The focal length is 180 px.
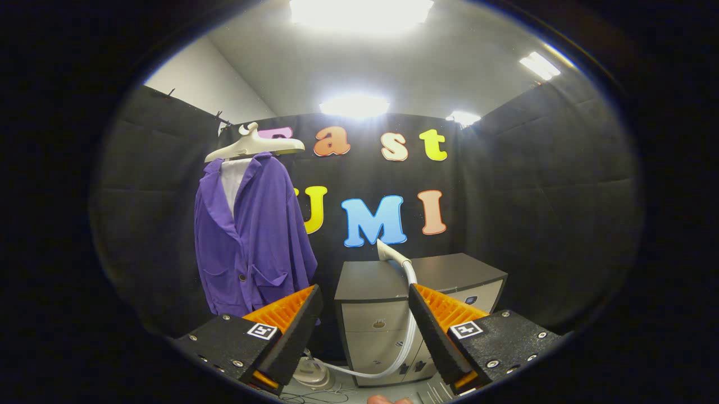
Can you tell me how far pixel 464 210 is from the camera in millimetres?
1099

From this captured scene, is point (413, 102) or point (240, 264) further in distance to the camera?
point (413, 102)

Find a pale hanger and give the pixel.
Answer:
[255,145]

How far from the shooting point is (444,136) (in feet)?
3.72

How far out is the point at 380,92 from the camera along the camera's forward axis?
2.42 m

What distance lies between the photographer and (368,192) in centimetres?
104.5

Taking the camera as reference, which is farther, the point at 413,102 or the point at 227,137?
the point at 413,102

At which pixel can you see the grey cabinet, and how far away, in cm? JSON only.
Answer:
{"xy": [381, 280], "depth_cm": 51.9}

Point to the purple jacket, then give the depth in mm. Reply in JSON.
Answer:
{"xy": [253, 235], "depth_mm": 417}

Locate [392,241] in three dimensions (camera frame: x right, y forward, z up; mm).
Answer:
(153, 1021, -210)

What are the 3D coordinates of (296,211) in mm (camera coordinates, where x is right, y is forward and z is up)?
(-193, 492, -8)

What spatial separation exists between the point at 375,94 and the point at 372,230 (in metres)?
2.72

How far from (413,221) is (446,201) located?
0.885ft

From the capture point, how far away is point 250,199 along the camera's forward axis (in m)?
0.43

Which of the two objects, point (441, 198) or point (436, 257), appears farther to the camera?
point (441, 198)

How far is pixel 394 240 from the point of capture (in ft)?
3.36

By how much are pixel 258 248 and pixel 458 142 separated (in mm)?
1371

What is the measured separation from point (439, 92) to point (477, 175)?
2.37 m

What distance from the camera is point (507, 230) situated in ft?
2.60

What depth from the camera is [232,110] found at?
1.45m
